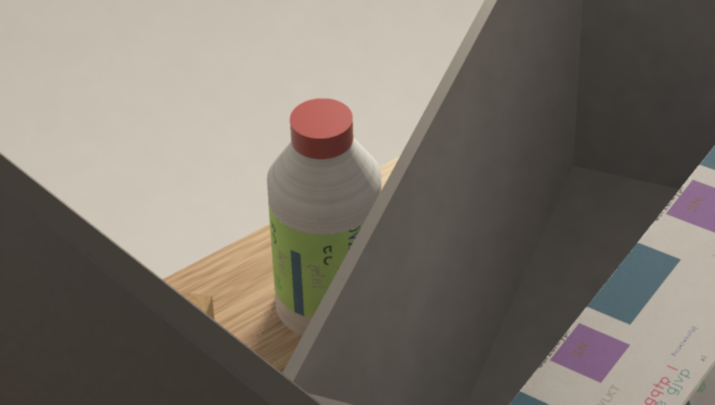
The camera is separated from the bottle seen at 316,205 by 101.5 centimetres.
From the lens, the spot at pixel 312,231 is about 102.3 centimetres away.
Of the spot at pixel 497,349 and the spot at pixel 376,320, the one sitting further away is the spot at pixel 497,349.
The bottle seen at 316,205 and the spot at pixel 497,349 sit about 12.3 centimetres from each other.
